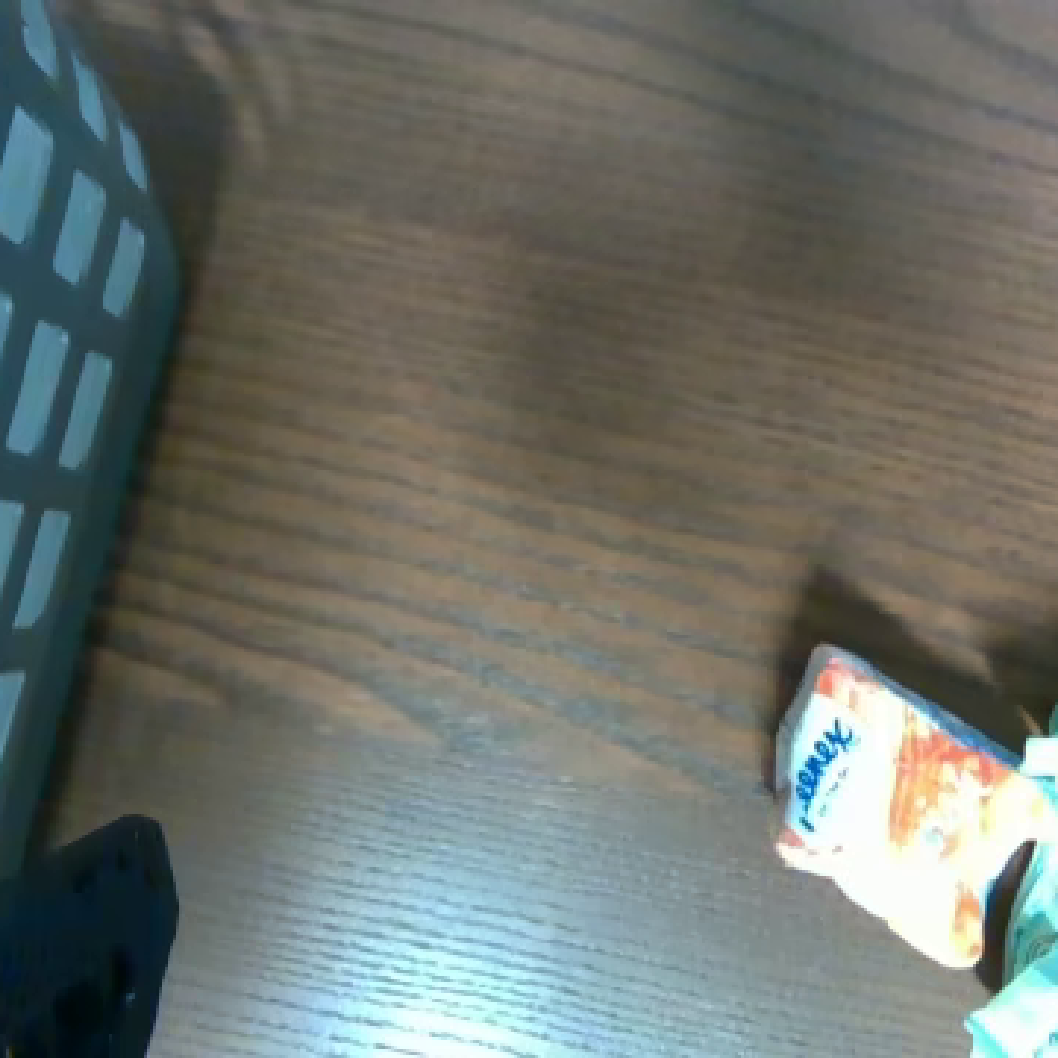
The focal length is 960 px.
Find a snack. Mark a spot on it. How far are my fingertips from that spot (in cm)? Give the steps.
Where the fingertips would meet: at (619, 869), depth ≈ 9.5 cm
Snack: at (918, 809), depth ≈ 21.5 cm
Forward = object depth − fingertip depth = 21.5 − 9.5 = 12.0 cm
Right of the fingertips ≈ 6.6 cm
Down from the fingertips ≈ 2.9 cm
Distance = √(forward² + right² + down²) = √(12.0² + 6.6² + 2.9²) = 14.0 cm
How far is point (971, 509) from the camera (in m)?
0.264
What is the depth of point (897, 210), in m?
0.273
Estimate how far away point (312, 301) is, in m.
0.267
